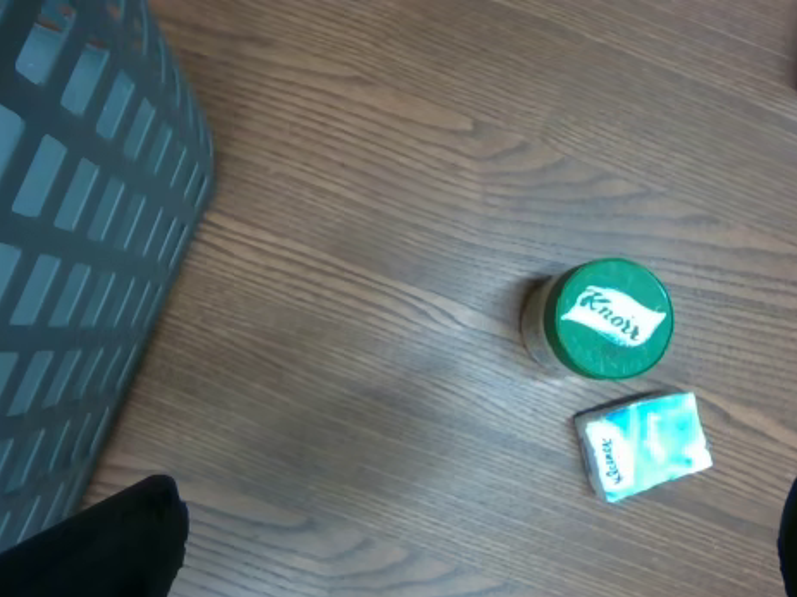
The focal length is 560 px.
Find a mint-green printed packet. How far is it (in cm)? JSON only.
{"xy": [644, 441], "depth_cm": 35.0}
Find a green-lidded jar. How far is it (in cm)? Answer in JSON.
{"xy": [598, 324], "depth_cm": 29.4}
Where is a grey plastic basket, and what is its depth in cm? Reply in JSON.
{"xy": [59, 143], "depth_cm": 17.8}
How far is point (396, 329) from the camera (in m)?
0.369
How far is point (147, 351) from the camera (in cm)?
35.3
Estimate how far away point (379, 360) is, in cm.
36.6
